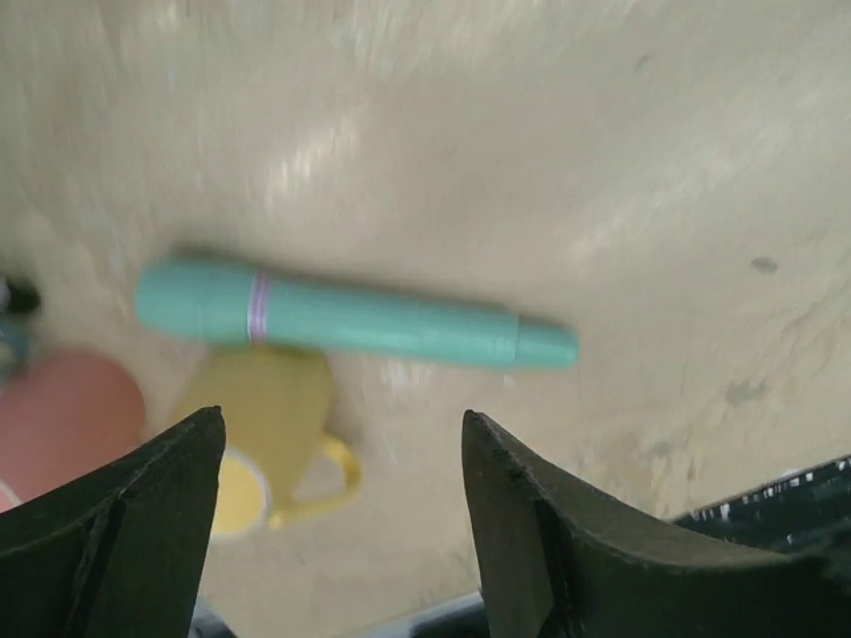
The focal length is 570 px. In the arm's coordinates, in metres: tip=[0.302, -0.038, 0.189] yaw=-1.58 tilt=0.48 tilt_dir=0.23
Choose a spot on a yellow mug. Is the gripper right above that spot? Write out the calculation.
Yellow mug: at (263, 382)
Where the gripper would land: (394, 250)
Gap right in the picture ≈ -0.061 m
Gap up in the picture ≈ -0.059 m
Picture right, in the arm's axes = (cos(yaw), sin(yaw)) = (cos(-1.58), sin(-1.58)) = (-0.009, -1.000)
Picture up, in the arm's axes = (-sin(yaw), cos(yaw)) = (1.000, -0.009)
Move = gap right × picture right + gap up × picture up = -0.061 × (-0.009, -1.000) + (-0.059) × (1.000, -0.009) = (-0.058, 0.062) m
New position = tip + move = (0.302, -0.038) + (-0.058, 0.062) = (0.244, 0.024) m
Distance to move = √((-0.058)² + 0.062²) = 0.085 m
Lined up (within 0.02 m)? 0.085 ≥ 0.02, so no
